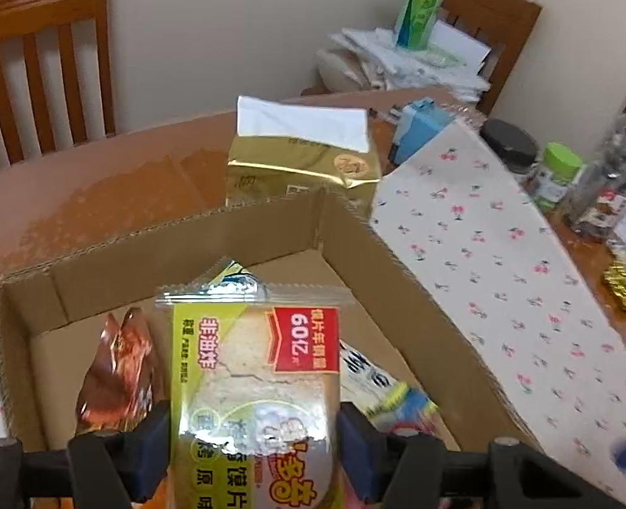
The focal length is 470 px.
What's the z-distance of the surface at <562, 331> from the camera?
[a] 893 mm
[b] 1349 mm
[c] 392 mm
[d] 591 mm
[c] 392 mm

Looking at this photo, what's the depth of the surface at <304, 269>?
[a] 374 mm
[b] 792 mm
[a] 374 mm

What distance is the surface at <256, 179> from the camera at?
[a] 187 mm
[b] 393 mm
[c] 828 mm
[b] 393 mm

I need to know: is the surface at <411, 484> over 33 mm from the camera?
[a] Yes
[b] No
[a] Yes

